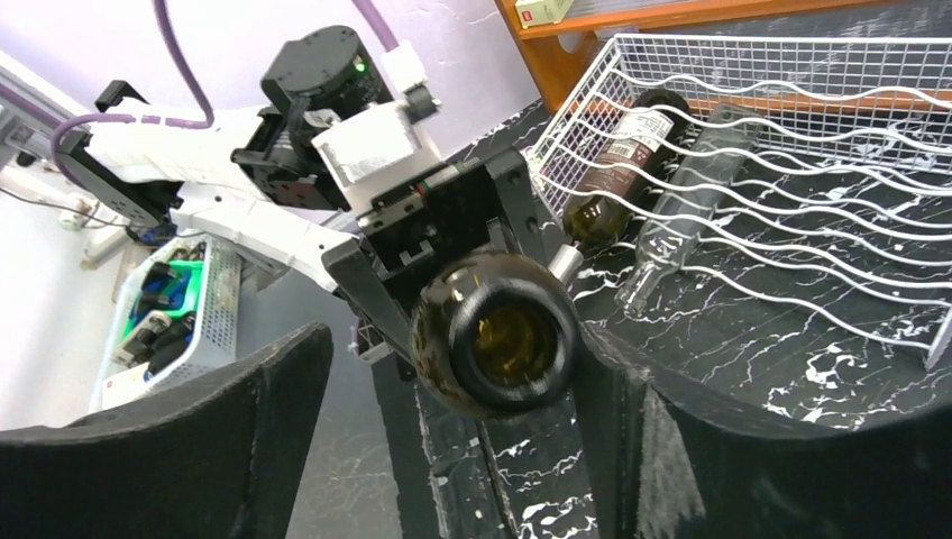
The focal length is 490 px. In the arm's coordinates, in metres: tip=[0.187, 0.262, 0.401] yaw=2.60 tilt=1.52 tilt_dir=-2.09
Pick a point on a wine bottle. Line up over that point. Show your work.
Wine bottle: pixel (596, 218)
Going straight down, the gripper lands at: (672, 525)
Error right in the image ≈ 0.004 m
Error up in the image ≈ 0.300 m
Image right, in the arm's axes = (cos(yaw), sin(yaw)) = (cos(2.60), sin(2.60)) = (-0.857, 0.516)
Image up, in the arm's axes = (-sin(yaw), cos(yaw)) = (-0.516, -0.857)
Move = error right × image right + error up × image up = 0.004 × (-0.857, 0.516) + 0.300 × (-0.516, -0.857) = (-0.158, -0.255) m
New position = tip + move = (0.187, 0.262) + (-0.158, -0.255) = (0.029, 0.007) m
Distance to move = √((-0.158)² + (-0.255)²) = 0.300 m
Lined up before the move (within 0.02 m)? 0.300 ≥ 0.02, so no
